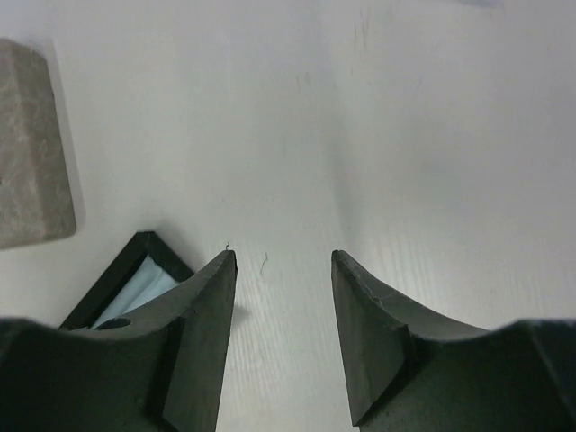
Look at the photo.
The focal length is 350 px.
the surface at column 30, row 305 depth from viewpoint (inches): 12
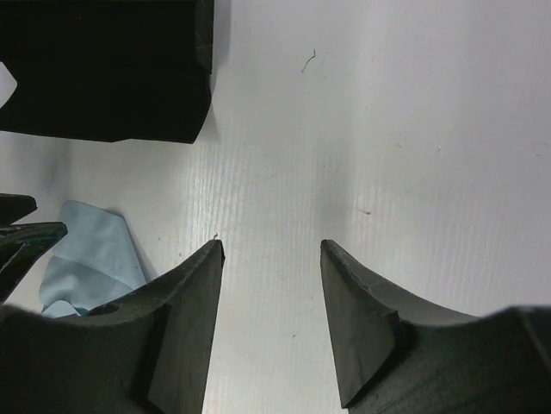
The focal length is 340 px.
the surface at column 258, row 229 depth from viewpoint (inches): 10
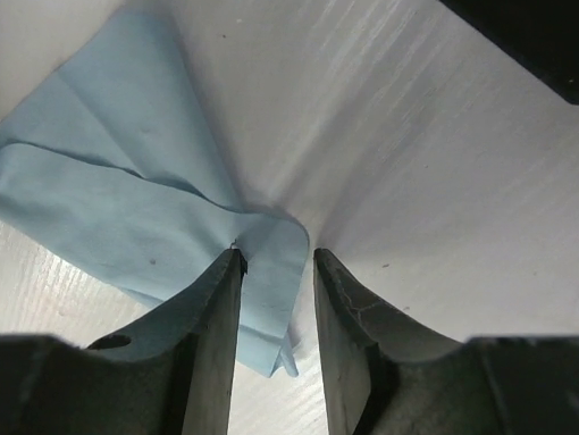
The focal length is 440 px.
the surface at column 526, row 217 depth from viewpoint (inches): 5
